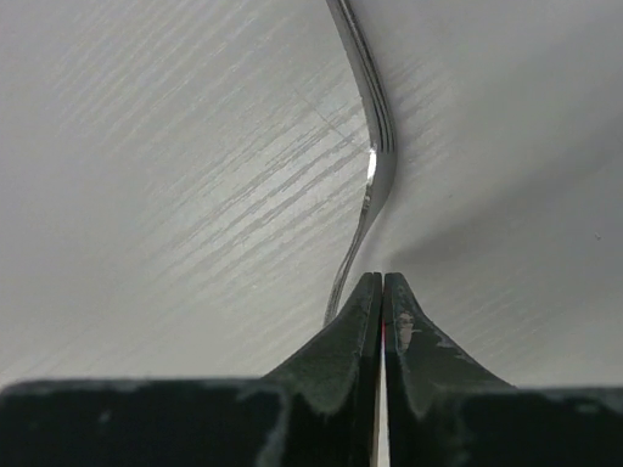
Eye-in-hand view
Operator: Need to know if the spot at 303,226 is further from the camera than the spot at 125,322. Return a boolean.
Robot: False
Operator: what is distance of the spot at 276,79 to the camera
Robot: Around 0.156 metres.
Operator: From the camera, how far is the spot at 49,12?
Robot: Depth: 0.173 metres.
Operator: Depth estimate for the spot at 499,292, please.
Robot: Looks like 0.149 metres.
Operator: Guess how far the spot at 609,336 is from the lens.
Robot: It's 0.142 metres away.
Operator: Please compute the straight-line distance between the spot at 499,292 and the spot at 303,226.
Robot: Just about 0.062 metres.
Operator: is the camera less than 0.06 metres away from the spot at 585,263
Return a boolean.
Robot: False
